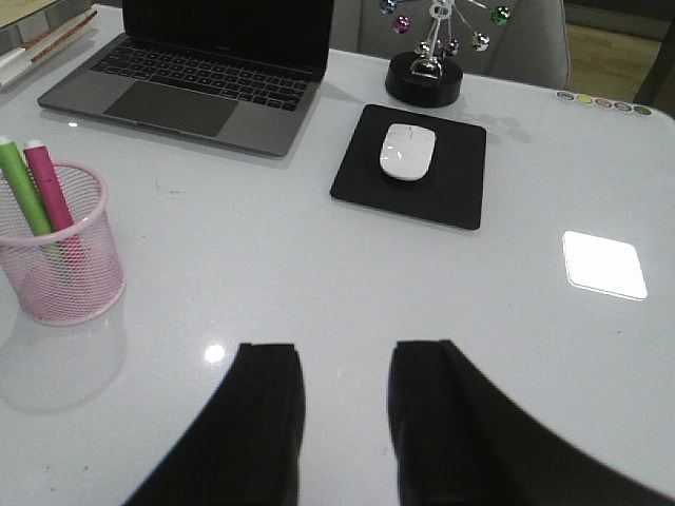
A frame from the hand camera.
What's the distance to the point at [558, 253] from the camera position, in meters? 0.534 m
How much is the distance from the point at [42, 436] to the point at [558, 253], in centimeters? 47.8 cm
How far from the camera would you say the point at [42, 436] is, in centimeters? 35.5 cm
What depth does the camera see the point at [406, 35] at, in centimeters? 95.3 cm
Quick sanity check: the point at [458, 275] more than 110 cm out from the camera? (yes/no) no
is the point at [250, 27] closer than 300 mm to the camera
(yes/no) no
